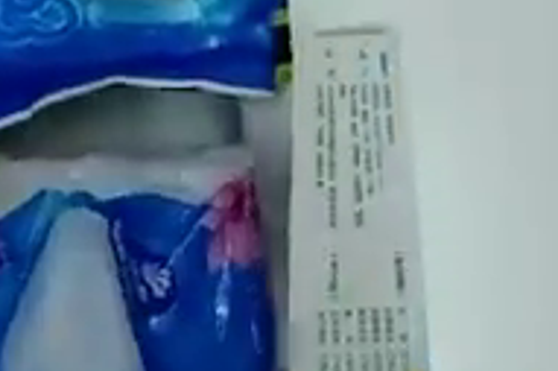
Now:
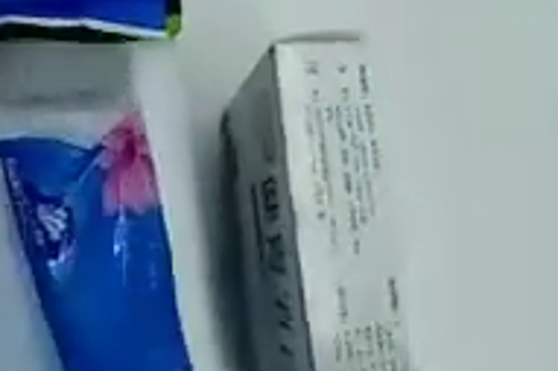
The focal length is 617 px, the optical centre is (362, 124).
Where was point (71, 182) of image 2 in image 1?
[177, 242]
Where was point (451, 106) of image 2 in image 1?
out of view
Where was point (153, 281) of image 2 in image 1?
[254, 340]
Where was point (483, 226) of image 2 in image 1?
out of view
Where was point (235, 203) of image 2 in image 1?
hidden
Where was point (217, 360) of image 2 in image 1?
out of view
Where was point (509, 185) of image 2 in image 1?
out of view
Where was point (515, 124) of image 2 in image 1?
out of view
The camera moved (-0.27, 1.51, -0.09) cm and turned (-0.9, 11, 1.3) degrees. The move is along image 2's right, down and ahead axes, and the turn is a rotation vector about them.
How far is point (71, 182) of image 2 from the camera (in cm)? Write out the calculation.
Match in image 1: (177, 242)
Lens distortion: too large to triangulate
Estimated depth ≈ 14.0 cm
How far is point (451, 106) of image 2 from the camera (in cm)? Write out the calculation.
Match in image 1: out of view, so can't triangulate
Estimated depth ≈ 23.8 cm
